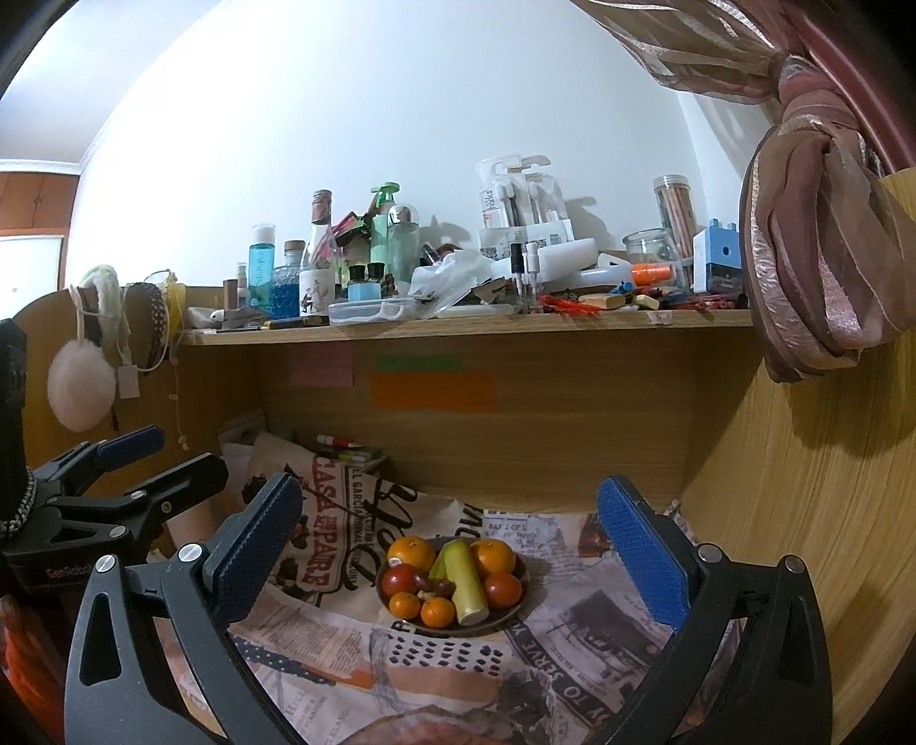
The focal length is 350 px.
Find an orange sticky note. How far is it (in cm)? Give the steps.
Position in the image: (469, 391)
Opposite edges: (432, 372), (432, 410)
Apparent size = 410 - 372 = 38 px
Physical size ≈ 6.1 cm
Depth = focal length × physical size / apparent size = 350 × 6.1 / 38 = 56.2 cm
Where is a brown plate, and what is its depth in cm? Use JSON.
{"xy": [497, 616], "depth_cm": 32.9}
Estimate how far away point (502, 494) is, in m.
0.556
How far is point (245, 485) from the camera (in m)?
0.499
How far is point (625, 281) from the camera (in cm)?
30.1
